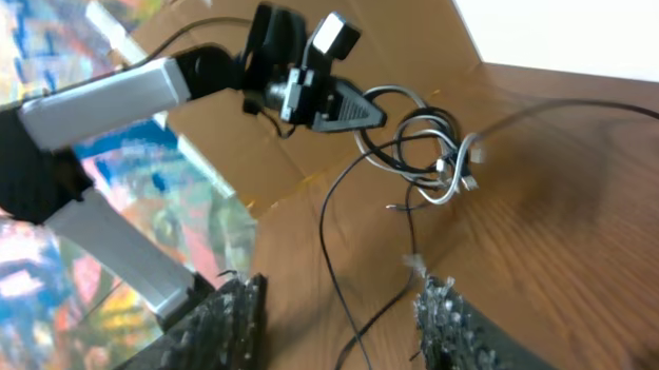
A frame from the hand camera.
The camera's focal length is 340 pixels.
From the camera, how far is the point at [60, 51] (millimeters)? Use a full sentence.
The camera is separated from the point at [60, 51] by 880 millimeters.
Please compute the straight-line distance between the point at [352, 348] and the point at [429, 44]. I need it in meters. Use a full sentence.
Between the point at [352, 348] and the point at [429, 44], the distance is 0.800 meters.
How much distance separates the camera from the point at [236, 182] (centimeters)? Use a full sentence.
From where the picture was taken, the point at [236, 182] is about 104.5 centimeters away.
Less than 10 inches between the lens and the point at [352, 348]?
No.
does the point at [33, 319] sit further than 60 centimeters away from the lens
Yes.
